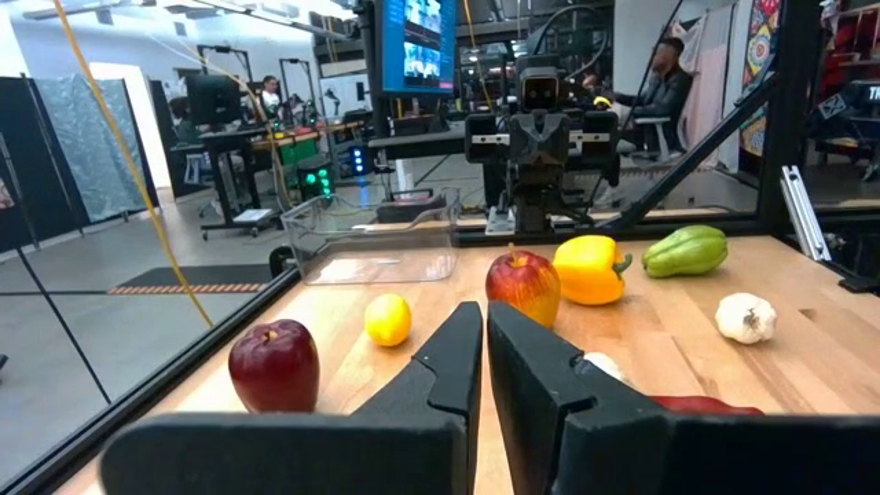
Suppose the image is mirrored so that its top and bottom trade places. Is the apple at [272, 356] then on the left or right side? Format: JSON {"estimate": "left"}
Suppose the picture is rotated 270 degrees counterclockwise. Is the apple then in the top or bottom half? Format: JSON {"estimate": "top"}
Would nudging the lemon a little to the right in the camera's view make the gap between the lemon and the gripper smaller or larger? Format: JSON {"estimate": "smaller"}
